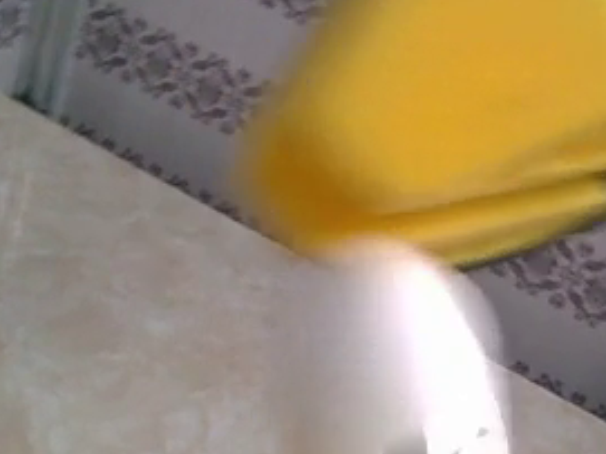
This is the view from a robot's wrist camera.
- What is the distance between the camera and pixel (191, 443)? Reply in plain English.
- Depth: 21.6 in.
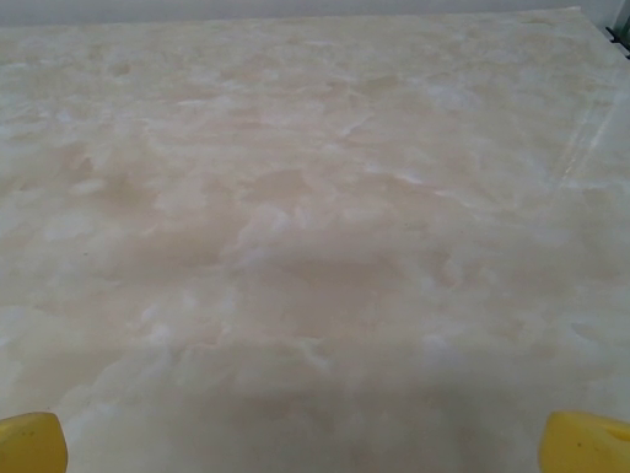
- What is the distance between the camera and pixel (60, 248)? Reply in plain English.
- Depth: 9.1 in.
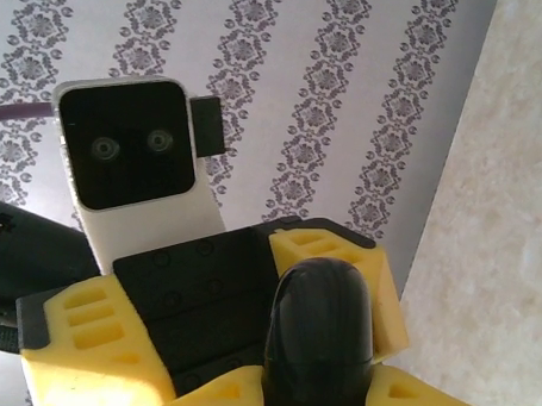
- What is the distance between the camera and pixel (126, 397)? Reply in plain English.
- Depth: 3.9 in.
